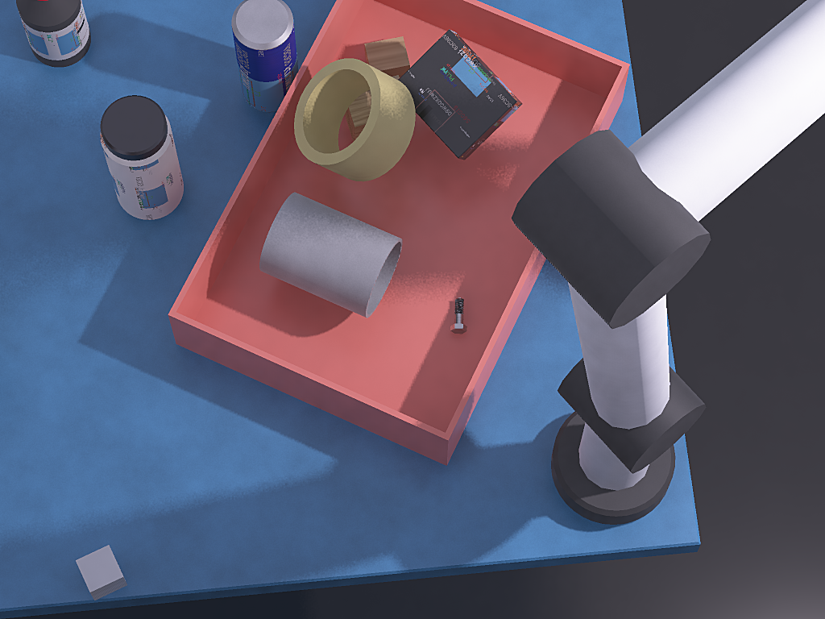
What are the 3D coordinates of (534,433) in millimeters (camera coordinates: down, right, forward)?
(106, 105, 2003)

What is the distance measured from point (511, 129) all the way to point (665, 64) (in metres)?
0.815

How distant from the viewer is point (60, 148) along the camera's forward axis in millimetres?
2093

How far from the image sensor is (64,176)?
2083mm

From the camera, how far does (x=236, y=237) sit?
80.87 inches

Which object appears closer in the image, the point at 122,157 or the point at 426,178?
the point at 122,157

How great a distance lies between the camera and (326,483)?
6.519 ft

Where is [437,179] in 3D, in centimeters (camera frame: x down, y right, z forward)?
(-11.6, 2.3, 208.1)

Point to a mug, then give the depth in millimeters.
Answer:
(330, 255), 1952 millimeters

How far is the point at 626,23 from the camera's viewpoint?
113.72 inches

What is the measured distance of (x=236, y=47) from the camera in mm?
2012

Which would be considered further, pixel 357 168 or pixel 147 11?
pixel 147 11

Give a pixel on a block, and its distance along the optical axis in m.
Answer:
(388, 56), 2.099 m

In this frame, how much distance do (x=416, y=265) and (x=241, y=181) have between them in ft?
0.571

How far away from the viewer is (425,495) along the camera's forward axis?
6.508 feet

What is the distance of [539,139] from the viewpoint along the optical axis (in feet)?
6.871

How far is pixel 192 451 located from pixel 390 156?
0.304m

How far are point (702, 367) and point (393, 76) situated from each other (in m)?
0.812
